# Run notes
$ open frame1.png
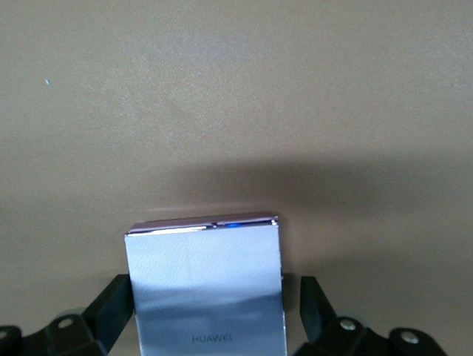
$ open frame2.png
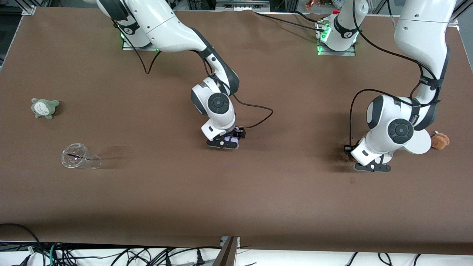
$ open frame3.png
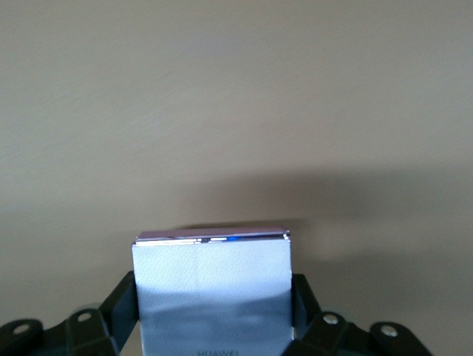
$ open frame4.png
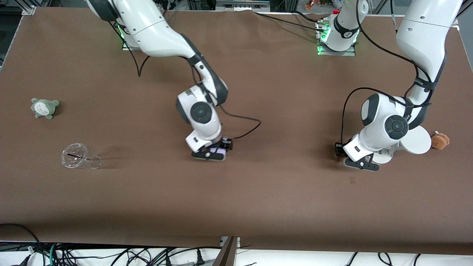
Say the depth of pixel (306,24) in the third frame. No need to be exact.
17cm
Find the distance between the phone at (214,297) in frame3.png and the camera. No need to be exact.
13cm
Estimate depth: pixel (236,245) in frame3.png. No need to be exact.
13cm
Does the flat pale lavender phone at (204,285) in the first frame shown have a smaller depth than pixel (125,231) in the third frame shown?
Yes
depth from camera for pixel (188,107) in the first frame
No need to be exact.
14cm
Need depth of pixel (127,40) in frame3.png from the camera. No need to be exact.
17cm
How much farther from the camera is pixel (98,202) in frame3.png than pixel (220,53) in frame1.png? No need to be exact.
4cm
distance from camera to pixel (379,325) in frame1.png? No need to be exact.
15cm
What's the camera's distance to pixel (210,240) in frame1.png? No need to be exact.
13cm
